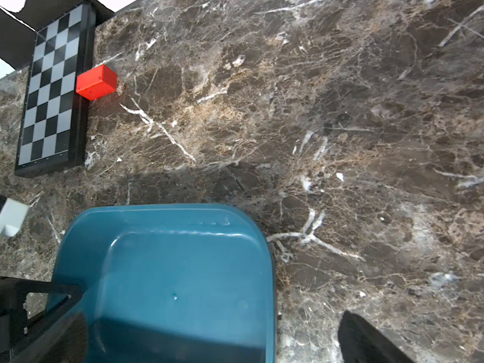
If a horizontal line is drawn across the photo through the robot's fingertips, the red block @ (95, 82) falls above it.
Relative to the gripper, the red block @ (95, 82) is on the left.
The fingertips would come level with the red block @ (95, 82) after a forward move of 34.4 cm.
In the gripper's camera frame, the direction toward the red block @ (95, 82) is up.
